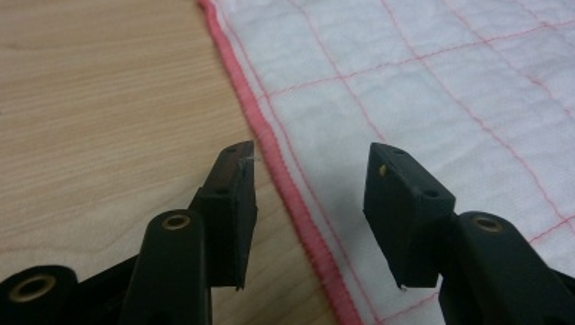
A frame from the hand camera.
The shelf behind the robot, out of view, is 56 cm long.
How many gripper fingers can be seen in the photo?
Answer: Two gripper fingers can be seen.
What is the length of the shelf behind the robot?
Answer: The shelf behind the robot is 56 cm long.
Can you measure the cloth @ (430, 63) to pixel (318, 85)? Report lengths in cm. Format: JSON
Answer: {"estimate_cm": 6.1}
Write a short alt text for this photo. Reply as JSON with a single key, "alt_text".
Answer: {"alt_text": "Two black gripper fingers above the edge of a white cloth with pink trim and pink stitched lines, lying on a wooden surface."}
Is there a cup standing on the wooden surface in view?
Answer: No, there is no cup in view.
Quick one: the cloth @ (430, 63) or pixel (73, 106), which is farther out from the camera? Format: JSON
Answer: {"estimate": "cloth @ (430, 63)"}
